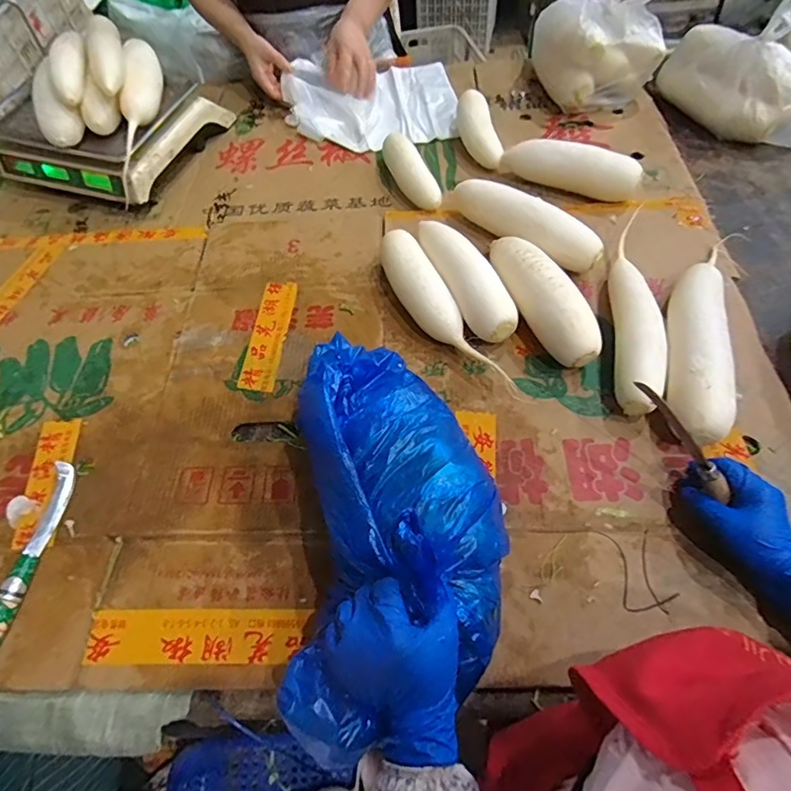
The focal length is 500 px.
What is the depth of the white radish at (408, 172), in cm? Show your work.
Edges: (389, 135), (434, 210)
Physical size ≈ 15.1 cm
Apparent size = √((434 − 389)² + (210 − 135)²) = 87 px
Distance = focal length × physical size ÷ apparent size = 500 × 15.1 ÷ 87 = 86.8 cm
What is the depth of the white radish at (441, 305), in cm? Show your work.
Edges: (403, 230), (514, 391)
Physical size ≈ 26.8 cm
Apparent size = √((514 − 403)² + (391 − 230)²) = 196 px
Distance = focal length × physical size ÷ apparent size = 500 × 26.8 ÷ 196 = 68.4 cm
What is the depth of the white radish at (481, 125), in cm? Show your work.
Edges: (464, 91), (493, 170)
Physical size ≈ 15.4 cm
Apparent size = √((493 − 464)² + (170 − 91)²) = 84 px
Distance = focal length × physical size ÷ apparent size = 500 × 15.4 ÷ 84 = 91.7 cm
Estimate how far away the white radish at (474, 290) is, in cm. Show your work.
Edges: (432, 221), (502, 342)
Physical size ≈ 19.8 cm
Apparent size = √((502 − 432)² + (342 − 221)²) = 140 px
Distance = focal length × physical size ÷ apparent size = 500 × 19.8 ÷ 140 = 70.7 cm
